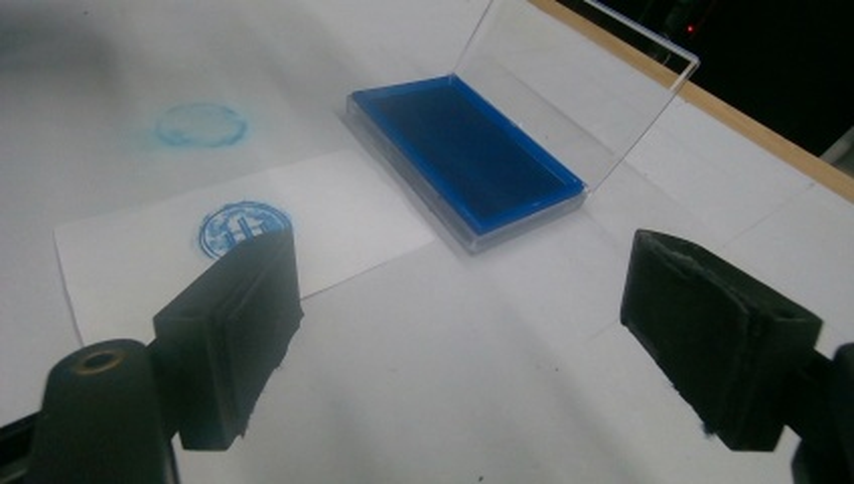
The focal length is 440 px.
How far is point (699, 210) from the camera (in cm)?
28.6
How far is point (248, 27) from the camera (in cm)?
34.3
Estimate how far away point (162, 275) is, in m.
0.18
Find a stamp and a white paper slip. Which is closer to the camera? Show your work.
Stamp: pixel (240, 220), depth ~ 21.2 cm
White paper slip: pixel (133, 253), depth ~ 19.0 cm
Comparison: 19.0 < 21.2
Answer: white paper slip
